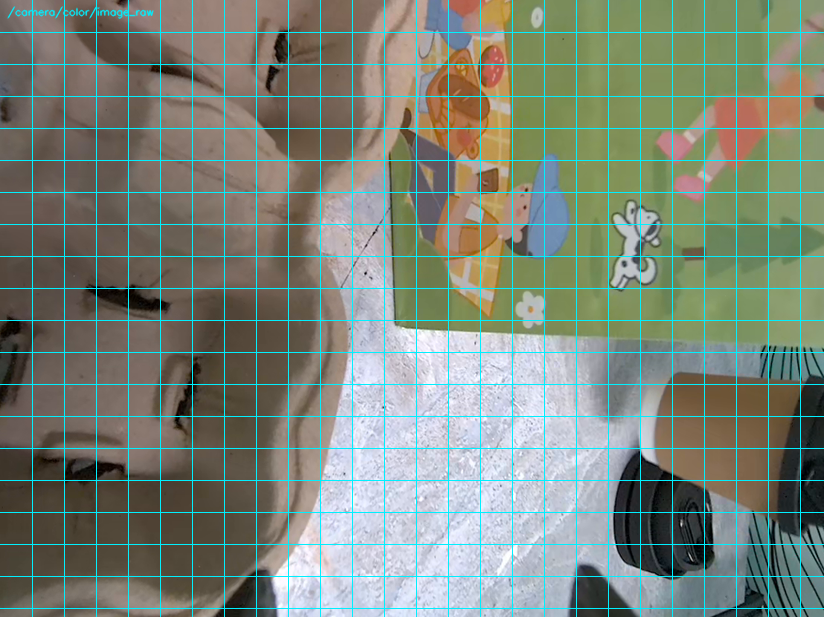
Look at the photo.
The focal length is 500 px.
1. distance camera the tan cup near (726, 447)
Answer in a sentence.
The picture puts the tan cup near (726, 447) at a depth of 0.305 m.
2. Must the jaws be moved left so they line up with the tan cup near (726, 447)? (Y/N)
N.
